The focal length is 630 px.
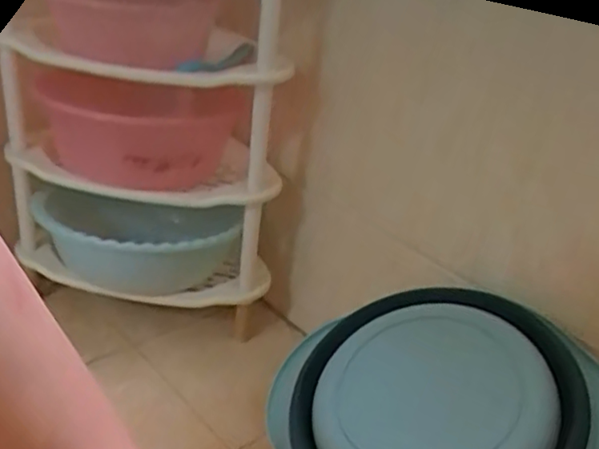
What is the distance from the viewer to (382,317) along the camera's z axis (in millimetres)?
851

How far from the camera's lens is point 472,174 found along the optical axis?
0.77 m

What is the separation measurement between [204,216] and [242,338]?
238 millimetres

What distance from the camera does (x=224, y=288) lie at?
112.8cm

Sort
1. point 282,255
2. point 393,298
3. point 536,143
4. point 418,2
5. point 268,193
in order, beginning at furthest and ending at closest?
1. point 282,255
2. point 268,193
3. point 393,298
4. point 418,2
5. point 536,143

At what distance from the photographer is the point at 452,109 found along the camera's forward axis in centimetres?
72.2

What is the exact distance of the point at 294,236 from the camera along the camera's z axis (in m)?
1.16

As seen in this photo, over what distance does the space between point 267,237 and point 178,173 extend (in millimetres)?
266

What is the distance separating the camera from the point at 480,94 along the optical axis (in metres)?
0.60

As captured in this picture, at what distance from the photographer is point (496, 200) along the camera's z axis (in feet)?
2.49

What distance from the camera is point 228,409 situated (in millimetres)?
1013

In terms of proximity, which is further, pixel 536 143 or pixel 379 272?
pixel 379 272

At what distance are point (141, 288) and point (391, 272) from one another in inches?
16.71

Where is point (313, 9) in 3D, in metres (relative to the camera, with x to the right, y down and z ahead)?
(0.021, -0.319, 0.939)

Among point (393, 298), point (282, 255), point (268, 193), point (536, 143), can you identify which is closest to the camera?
point (536, 143)

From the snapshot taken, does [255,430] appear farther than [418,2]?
Yes

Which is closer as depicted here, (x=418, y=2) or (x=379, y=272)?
(x=418, y=2)

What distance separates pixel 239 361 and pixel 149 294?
0.20 metres

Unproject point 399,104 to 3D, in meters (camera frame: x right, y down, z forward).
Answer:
(0.133, -0.160, 0.846)

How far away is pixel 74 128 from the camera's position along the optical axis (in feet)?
3.31

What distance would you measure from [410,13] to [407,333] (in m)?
0.39

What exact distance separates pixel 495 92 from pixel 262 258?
732mm

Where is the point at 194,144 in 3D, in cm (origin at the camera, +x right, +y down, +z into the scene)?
(-18.4, -14.0, 111.0)
